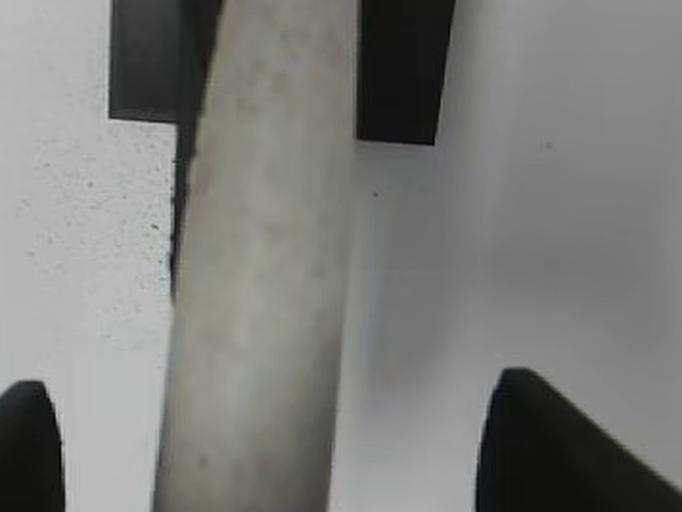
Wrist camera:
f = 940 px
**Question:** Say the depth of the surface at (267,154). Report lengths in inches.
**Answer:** Approx. 3.4 inches.

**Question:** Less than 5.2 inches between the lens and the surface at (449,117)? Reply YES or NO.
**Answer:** NO.

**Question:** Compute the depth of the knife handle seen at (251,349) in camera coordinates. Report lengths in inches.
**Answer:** Approx. 3.5 inches.

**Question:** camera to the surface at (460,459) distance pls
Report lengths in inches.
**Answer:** Approx. 10.3 inches.

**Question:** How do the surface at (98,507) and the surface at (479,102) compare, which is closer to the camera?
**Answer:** The surface at (479,102).

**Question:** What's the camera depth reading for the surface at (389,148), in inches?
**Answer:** Approx. 9.1 inches.

